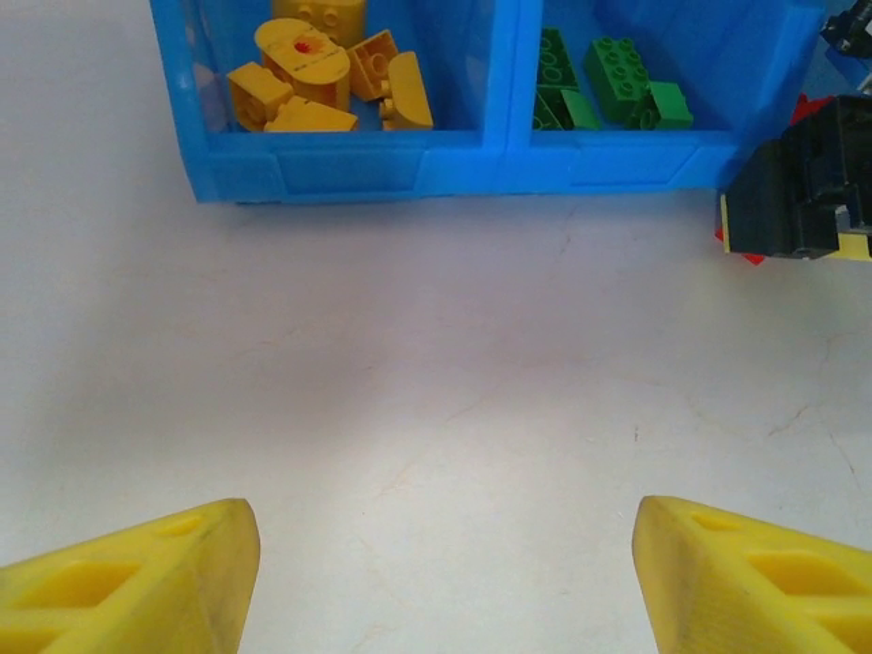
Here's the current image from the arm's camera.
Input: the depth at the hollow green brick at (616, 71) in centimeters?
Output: 35.8
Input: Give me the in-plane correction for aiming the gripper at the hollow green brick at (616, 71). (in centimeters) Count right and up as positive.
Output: [+11.7, +7.1]
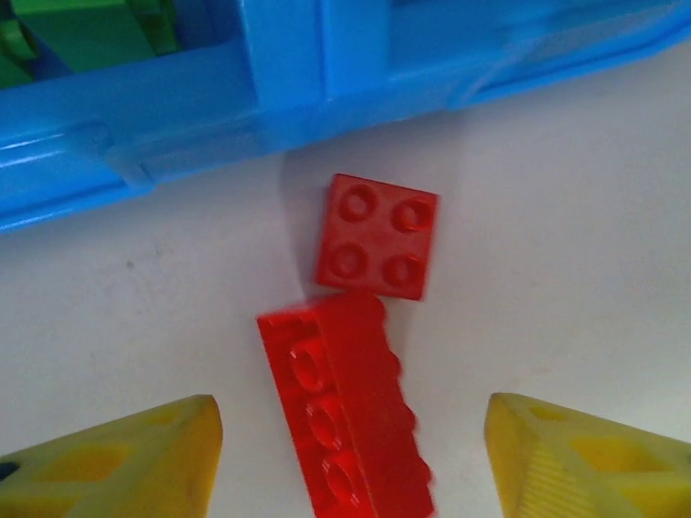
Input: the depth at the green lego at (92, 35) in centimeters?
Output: 8.7
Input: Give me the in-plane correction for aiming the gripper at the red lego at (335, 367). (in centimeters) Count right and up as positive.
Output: [-0.4, +0.1]
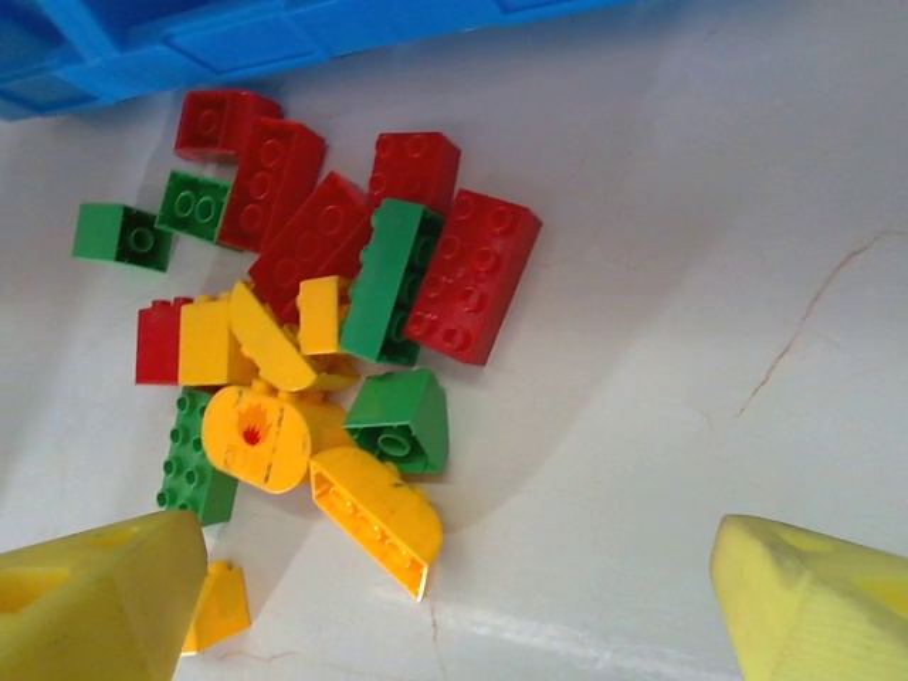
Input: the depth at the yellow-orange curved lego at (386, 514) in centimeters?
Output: 20.6
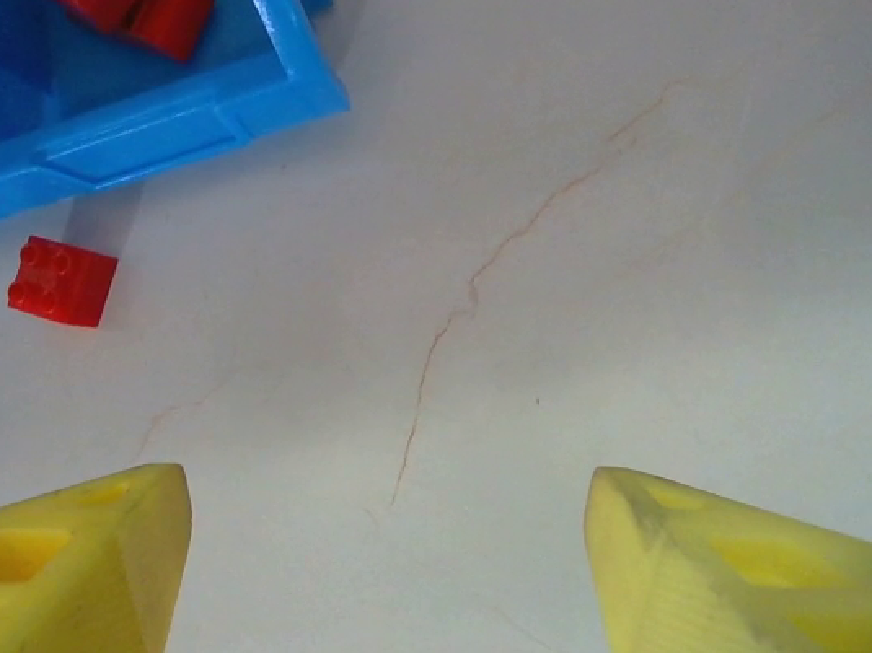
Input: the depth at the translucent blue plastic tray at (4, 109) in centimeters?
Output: 26.1
